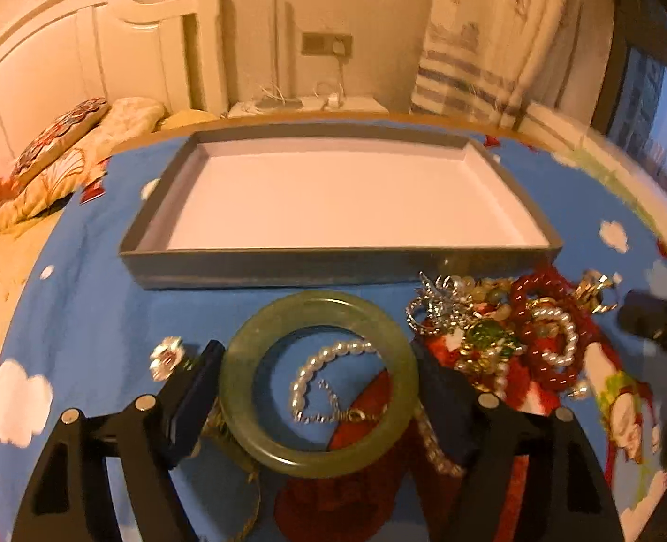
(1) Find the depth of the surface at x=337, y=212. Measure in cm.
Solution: Close to 20.6 centimetres.
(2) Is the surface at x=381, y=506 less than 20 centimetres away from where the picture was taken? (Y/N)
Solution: Y
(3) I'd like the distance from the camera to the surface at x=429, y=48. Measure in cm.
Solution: Looks like 62.1 centimetres.
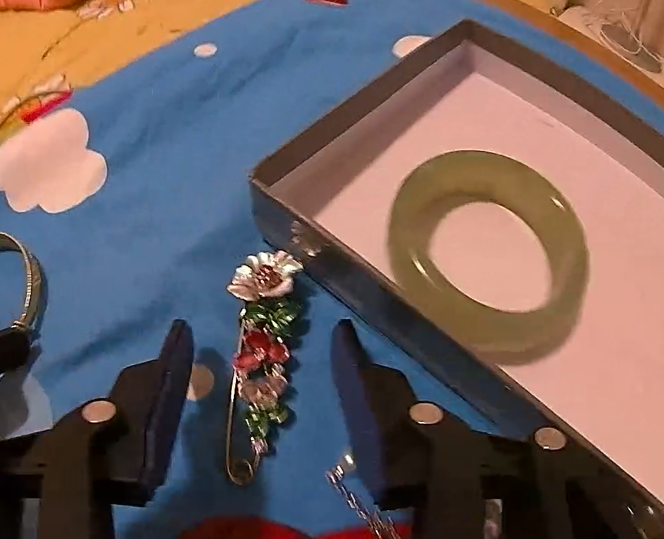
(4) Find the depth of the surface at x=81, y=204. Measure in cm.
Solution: Close to 15.7 centimetres.
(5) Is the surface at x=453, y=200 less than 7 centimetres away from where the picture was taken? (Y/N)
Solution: N
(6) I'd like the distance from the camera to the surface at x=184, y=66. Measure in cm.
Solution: Looks like 19.7 centimetres.
